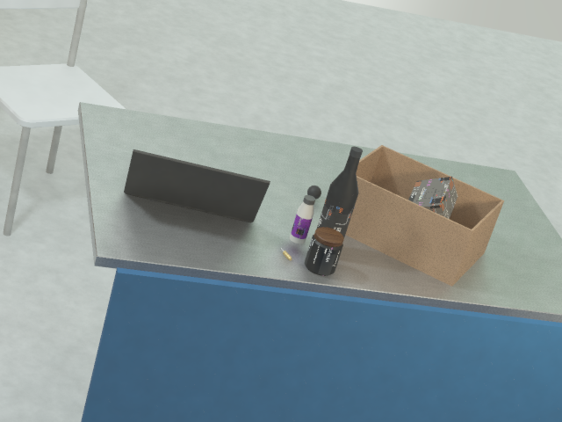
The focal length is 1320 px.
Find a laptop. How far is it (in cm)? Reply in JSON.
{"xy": [195, 186], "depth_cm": 335.6}
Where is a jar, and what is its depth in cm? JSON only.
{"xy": [324, 251], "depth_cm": 329.2}
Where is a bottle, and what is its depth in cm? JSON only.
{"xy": [303, 220], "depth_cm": 341.4}
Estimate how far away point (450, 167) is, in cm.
413.9
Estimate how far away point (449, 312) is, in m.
2.968
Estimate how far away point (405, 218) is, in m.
3.459
